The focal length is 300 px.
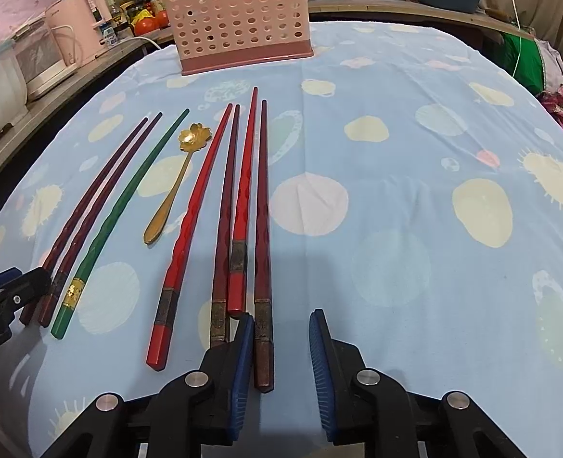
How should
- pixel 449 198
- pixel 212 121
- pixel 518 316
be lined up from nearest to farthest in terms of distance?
pixel 518 316 < pixel 449 198 < pixel 212 121

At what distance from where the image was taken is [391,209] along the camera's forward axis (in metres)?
0.156

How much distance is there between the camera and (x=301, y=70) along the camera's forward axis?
0.302 meters

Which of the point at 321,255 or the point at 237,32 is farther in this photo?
the point at 237,32

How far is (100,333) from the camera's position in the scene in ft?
0.432

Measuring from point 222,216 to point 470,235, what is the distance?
139 mm

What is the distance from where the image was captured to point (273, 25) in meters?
0.318

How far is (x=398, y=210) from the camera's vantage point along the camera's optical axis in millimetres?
155

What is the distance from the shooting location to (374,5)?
570 millimetres

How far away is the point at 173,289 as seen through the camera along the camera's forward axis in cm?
13.9

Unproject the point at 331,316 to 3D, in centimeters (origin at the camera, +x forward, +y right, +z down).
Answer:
(12.3, 2.1, 3.7)

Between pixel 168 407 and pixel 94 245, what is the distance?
0.150m

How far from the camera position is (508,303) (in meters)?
0.110

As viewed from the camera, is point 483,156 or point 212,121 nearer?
point 483,156

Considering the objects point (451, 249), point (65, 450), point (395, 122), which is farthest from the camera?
point (395, 122)

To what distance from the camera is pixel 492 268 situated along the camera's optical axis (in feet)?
0.405

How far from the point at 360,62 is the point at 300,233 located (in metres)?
0.261

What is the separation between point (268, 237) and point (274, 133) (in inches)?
4.00

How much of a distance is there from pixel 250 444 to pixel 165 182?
0.584 ft

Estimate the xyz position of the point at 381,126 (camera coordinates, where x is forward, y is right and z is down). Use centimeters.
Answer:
(21.0, 7.6, -7.9)

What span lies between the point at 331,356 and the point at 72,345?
0.143 m

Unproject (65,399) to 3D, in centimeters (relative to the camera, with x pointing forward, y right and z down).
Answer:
(10.7, -11.6, 8.8)

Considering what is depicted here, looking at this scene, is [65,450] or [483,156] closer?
[65,450]
